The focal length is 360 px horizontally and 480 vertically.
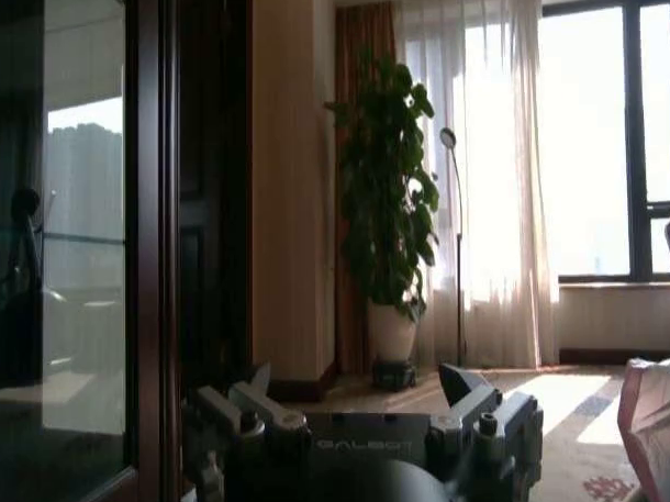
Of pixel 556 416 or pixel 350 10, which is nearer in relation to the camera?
pixel 556 416

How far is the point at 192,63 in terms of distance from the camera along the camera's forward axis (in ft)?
7.338

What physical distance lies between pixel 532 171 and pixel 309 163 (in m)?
1.861

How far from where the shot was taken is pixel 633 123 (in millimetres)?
2993

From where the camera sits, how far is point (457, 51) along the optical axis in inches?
121.30

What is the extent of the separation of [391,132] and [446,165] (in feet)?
2.947

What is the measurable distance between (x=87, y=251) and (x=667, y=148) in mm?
3980

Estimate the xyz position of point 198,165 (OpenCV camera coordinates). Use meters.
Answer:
(-0.839, -0.394, 2.202)

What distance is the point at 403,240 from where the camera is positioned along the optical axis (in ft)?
7.280

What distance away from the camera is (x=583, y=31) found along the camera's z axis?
121.63 inches

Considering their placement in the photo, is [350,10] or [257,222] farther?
[350,10]

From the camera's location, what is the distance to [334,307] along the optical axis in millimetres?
2776

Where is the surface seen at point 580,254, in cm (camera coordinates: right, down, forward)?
(208.3, 2.1, 300.9)

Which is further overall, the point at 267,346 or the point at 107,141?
the point at 267,346

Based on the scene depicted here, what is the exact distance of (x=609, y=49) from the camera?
3048 mm

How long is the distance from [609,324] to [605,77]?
1579 mm

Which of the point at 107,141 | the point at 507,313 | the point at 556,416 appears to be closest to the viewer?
the point at 107,141

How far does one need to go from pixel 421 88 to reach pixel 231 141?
4.068 feet

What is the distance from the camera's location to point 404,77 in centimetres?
237.4

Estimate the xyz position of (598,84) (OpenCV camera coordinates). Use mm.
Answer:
(2258, -1075, 3050)

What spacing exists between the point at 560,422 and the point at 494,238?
54.06 inches

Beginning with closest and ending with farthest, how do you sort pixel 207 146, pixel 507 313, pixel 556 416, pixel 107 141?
pixel 107 141 < pixel 556 416 < pixel 207 146 < pixel 507 313

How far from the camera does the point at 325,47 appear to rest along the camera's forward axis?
263.9 centimetres
